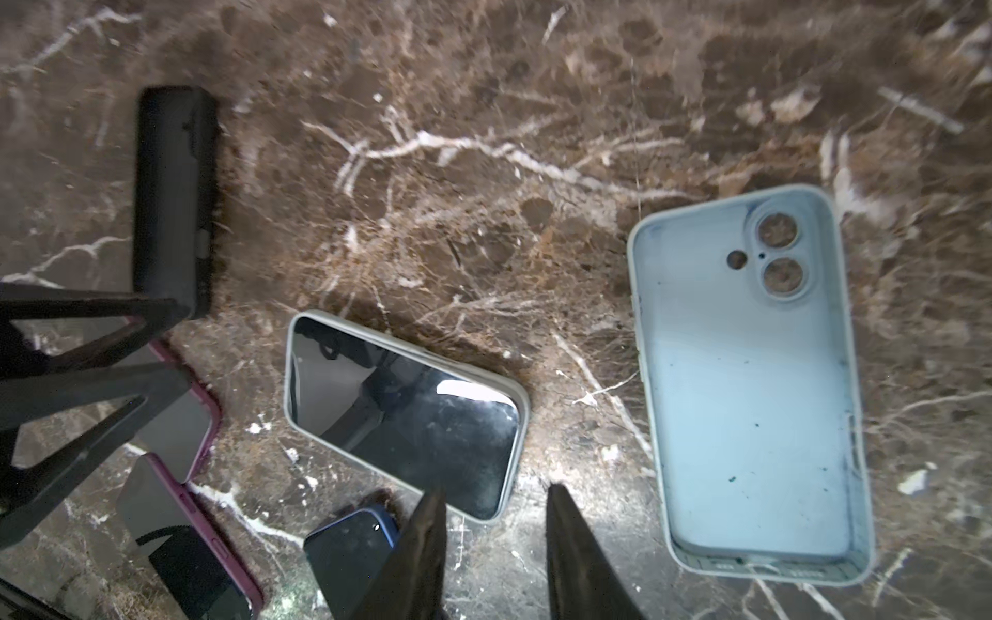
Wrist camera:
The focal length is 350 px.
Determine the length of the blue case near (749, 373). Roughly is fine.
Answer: Looks like 15 centimeters.
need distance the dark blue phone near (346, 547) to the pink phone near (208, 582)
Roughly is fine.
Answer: Close to 14 centimeters.
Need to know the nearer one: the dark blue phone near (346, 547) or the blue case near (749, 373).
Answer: The blue case is nearer the lens.
